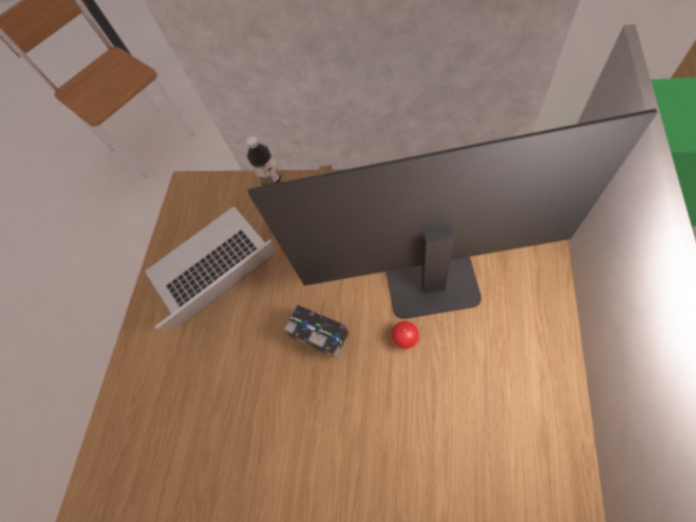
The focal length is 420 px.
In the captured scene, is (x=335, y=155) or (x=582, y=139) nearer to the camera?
(x=582, y=139)

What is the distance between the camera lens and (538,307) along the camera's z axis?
1.019 meters

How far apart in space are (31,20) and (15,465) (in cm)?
206.9

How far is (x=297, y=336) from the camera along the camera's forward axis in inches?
39.43

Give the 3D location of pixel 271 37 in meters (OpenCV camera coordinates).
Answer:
(-0.238, -0.689, 1.302)

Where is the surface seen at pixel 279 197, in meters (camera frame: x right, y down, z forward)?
(-0.111, -0.102, 0.678)

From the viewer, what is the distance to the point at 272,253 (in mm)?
1157

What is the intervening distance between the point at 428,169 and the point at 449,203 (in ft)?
0.384

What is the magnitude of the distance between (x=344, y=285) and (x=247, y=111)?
0.874 metres

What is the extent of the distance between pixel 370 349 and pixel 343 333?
0.273ft

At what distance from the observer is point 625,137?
2.151 ft

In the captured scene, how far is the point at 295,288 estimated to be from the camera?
113.2 centimetres

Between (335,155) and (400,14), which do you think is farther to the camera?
(335,155)

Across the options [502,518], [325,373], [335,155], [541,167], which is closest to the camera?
[541,167]

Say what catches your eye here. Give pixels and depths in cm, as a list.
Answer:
- box [316, 330]: 99.6 cm
- laptop [207, 266]: 118.6 cm
- monitor [445, 204]: 75.9 cm
- bottle [262, 162]: 119.4 cm

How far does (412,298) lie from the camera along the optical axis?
3.487 ft

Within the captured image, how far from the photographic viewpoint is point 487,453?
35.34 inches

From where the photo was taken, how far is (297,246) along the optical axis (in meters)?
0.824
